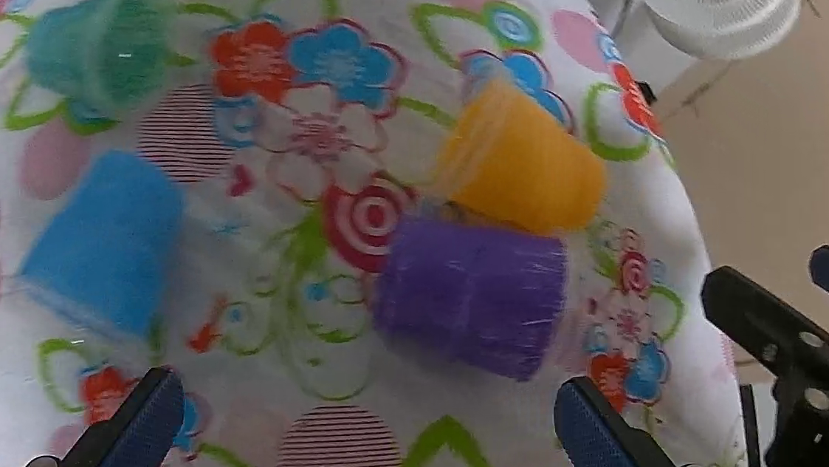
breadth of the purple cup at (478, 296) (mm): 71
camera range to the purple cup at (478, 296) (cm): 17.0
